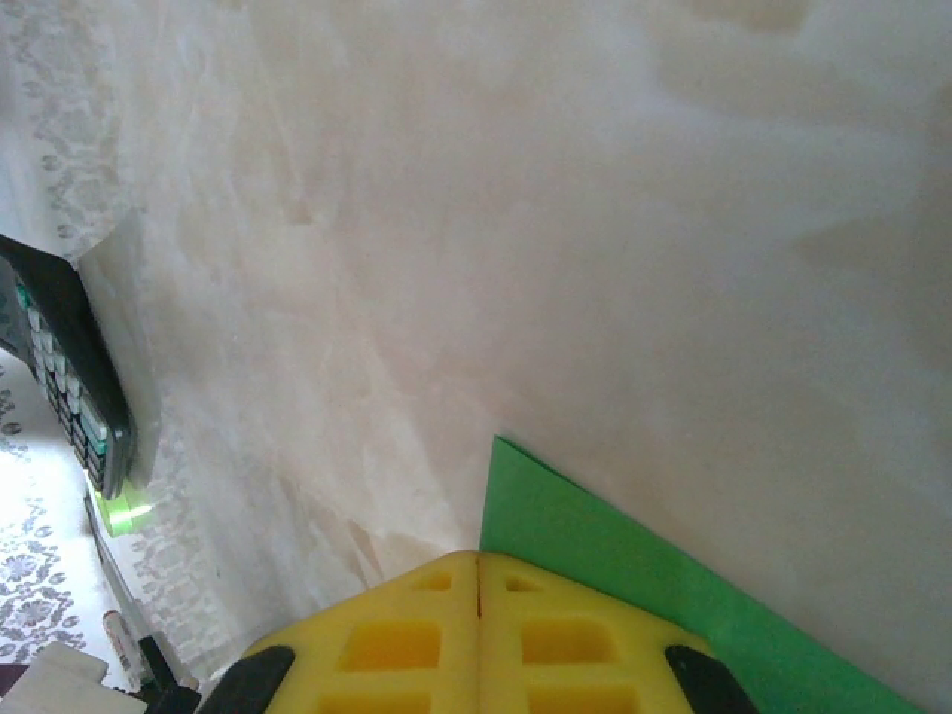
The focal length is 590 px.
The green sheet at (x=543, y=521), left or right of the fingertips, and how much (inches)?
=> 0.3 in to the right
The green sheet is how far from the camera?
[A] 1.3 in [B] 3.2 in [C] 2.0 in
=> B
